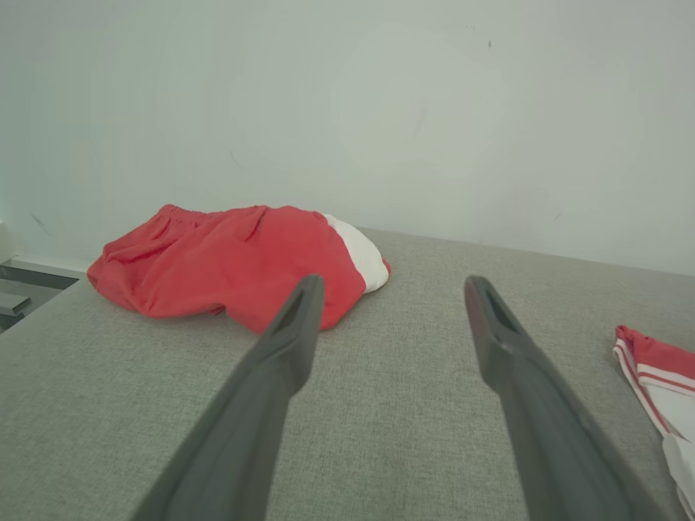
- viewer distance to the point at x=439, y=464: 0.188 metres
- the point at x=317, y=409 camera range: 0.217 metres
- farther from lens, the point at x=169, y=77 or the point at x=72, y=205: the point at x=72, y=205
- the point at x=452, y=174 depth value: 0.591 metres
